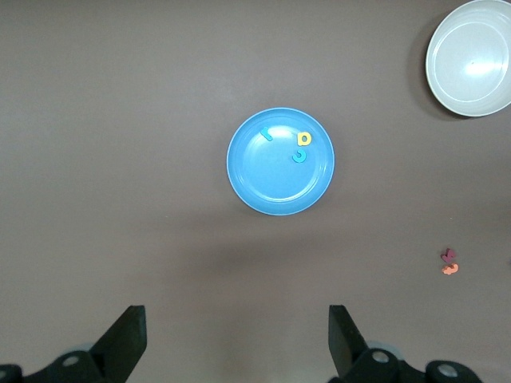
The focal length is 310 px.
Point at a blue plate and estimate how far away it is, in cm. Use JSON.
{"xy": [271, 184], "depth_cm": 58.9}
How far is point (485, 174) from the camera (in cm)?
60.7
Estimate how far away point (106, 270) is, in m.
0.62
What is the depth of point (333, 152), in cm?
56.5
